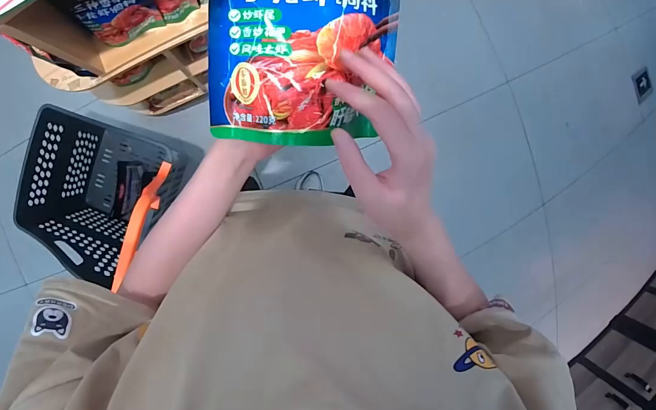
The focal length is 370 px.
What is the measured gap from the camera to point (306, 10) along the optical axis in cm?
26.0

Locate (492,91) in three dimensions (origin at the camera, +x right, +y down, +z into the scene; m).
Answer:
(0.853, -0.528, 1.652)

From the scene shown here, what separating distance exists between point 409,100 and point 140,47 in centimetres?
65.0

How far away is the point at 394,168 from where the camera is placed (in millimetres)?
251

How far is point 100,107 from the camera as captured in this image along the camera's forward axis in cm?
129.7

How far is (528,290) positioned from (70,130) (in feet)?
7.984

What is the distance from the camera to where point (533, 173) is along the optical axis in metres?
1.691

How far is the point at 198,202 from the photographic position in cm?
34.5

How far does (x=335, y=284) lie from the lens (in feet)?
0.948

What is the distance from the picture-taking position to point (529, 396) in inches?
7.61

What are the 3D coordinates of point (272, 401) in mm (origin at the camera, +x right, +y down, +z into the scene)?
(-23, 101, 168)

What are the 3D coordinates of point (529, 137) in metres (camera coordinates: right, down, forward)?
(1.040, -0.301, 1.642)

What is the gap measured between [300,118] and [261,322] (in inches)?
6.15

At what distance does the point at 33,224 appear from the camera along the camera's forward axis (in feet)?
2.756

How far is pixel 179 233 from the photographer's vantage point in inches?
13.66

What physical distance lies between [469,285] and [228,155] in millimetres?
281
